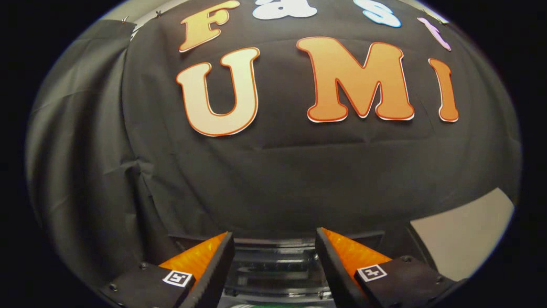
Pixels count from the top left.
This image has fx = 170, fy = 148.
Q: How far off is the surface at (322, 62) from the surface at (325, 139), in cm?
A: 27.2 centimeters
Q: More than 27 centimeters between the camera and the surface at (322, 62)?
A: yes
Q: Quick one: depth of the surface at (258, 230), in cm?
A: 61.7 centimeters
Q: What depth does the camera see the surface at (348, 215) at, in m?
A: 0.534 meters
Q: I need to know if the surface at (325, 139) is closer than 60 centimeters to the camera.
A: yes
